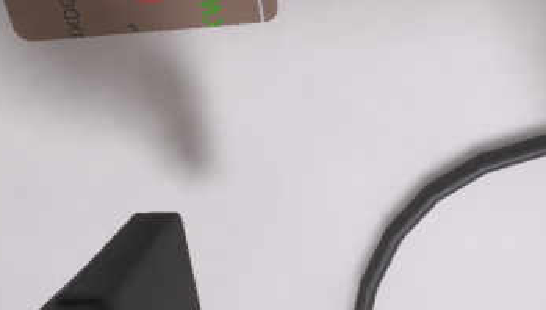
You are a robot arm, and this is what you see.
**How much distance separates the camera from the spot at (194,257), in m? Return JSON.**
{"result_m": 0.136}

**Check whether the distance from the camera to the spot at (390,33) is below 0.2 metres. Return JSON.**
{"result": true}

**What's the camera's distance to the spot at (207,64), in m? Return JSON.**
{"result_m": 0.115}

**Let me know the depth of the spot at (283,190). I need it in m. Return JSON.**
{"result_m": 0.124}

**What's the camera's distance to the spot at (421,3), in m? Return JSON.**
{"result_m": 0.098}

